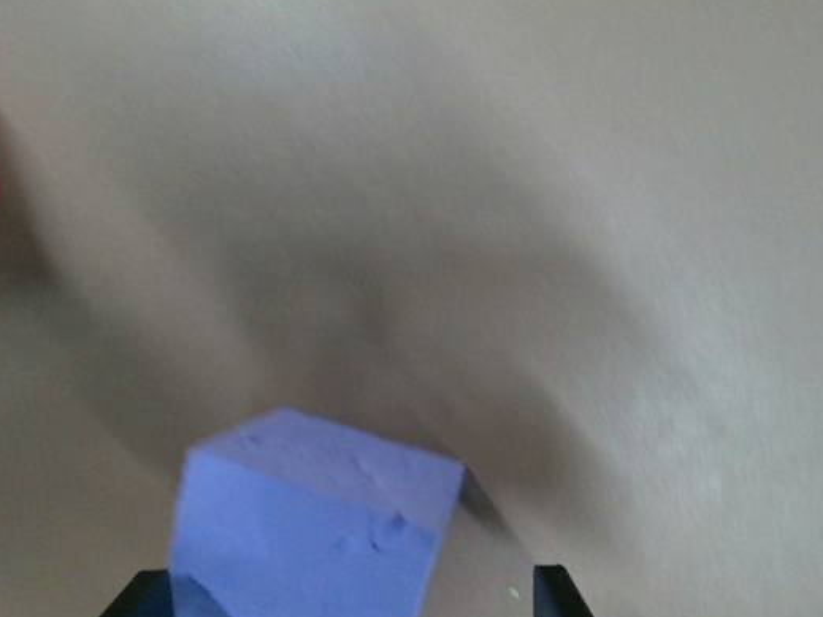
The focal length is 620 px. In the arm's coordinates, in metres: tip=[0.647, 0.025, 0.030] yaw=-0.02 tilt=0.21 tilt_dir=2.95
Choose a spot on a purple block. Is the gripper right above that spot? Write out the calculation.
Purple block: at (311, 578)
Where the gripper would land: (355, 574)
Offset right in the picture ≈ -0.001 m
Offset up in the picture ≈ 0.012 m
Picture right, in the arm's axes = (cos(yaw), sin(yaw)) = (cos(-0.02), sin(-0.02)) = (1.000, -0.020)
Picture up, in the arm's axes = (-sin(yaw), cos(yaw)) = (0.020, 1.000)
Move = offset right × picture right + offset up × picture up = -0.001 × (1.000, -0.020) + 0.012 × (0.020, 1.000) = (-0.001, 0.012) m
Goal = tip + move = (0.647, 0.025) + (-0.001, 0.012) = (0.646, 0.037) m
Length of the move = √((-0.001)² + 0.012²) = 0.012 m
Lined up (within 0.02 m)? 0.012 < 0.02, so yes
